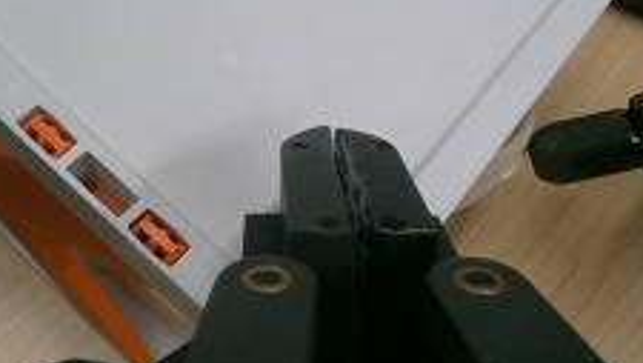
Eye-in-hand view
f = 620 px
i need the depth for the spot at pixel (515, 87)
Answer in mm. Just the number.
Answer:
135
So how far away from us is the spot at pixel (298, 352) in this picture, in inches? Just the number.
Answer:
2.4
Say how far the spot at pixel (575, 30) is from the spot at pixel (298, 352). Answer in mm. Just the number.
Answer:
115
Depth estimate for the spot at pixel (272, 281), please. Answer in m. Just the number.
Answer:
0.074
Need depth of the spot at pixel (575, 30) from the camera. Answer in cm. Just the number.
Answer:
14.5
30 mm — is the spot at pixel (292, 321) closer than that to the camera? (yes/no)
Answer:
no
